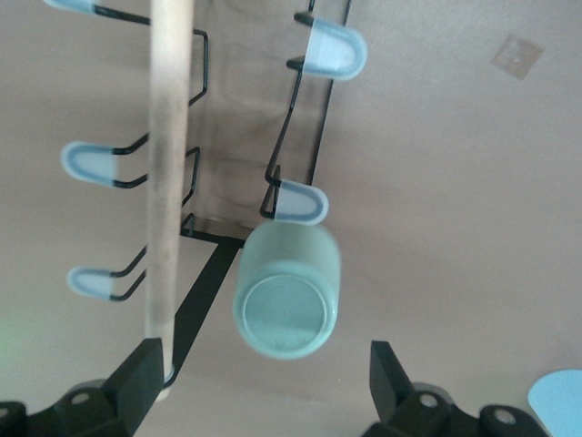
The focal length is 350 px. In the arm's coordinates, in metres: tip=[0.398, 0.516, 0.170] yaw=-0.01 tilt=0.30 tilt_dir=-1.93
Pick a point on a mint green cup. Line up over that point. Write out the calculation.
Mint green cup: at (289, 269)
Spot straight below the gripper: (280, 300)
Offset right in the picture ≈ 0.005 m
Offset up in the picture ≈ 0.018 m
Picture right, in the arm's axes = (cos(yaw), sin(yaw)) = (cos(-0.01), sin(-0.01)) = (1.000, -0.010)
Picture up, in the arm's axes = (-sin(yaw), cos(yaw)) = (0.010, 1.000)
Move = offset right * picture right + offset up * picture up = 0.005 * (1.000, -0.010) + 0.018 * (0.010, 1.000) = (0.005, 0.018) m
New position = tip + move = (0.398, 0.516) + (0.005, 0.018) = (0.403, 0.534) m
Length of the move = sqrt(0.005^2 + 0.018^2) = 0.019 m
Already lined up (within 0.02 m)? 0.019 < 0.02, so yes
